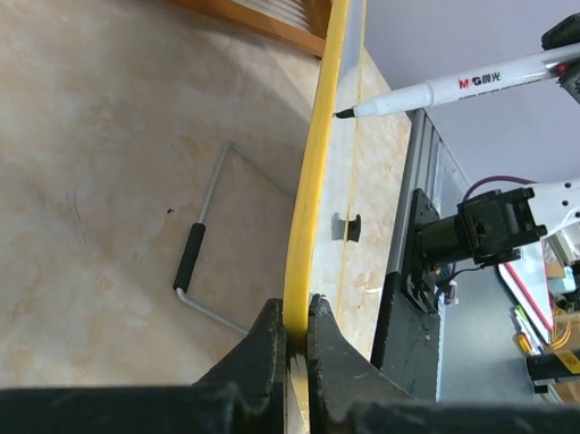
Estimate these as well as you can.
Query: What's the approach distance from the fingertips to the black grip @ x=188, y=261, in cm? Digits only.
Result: 11.4
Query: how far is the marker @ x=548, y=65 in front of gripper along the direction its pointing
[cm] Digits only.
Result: 7.4
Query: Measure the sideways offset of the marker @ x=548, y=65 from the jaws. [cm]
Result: 9.0 right
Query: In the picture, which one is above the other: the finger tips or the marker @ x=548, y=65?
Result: the marker @ x=548, y=65
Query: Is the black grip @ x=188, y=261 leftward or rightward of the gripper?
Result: left
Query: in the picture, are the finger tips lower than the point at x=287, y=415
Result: no
